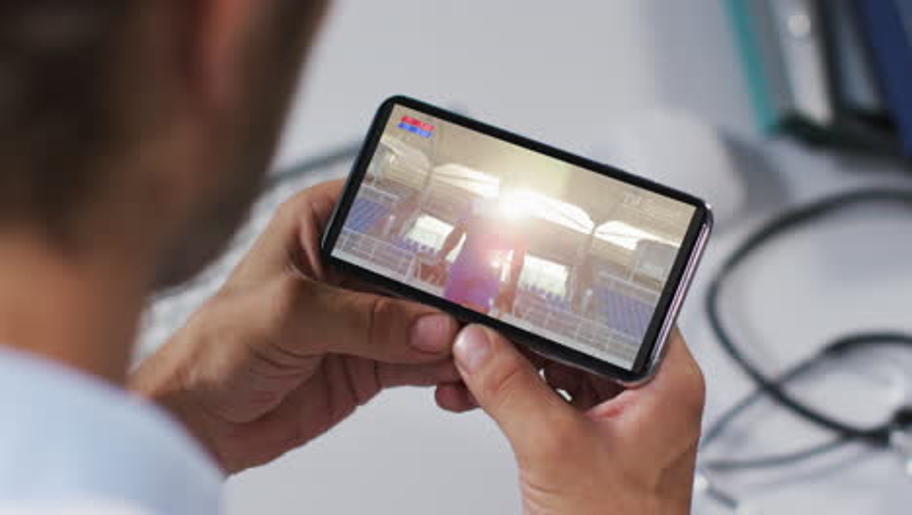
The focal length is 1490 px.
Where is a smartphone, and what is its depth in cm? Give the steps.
Pixel: (517, 238)
Edge pixels: (349, 176), (684, 293)
Apparent size = √((684 − 349)² + (293 − 176)²) = 355 px
Physical size ≈ 14.3 cm
Depth = focal length × physical size / apparent size = 1490 × 14.3 / 355 = 60.0 cm
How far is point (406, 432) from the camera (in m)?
0.697
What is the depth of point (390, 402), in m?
0.705
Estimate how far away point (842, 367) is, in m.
0.728
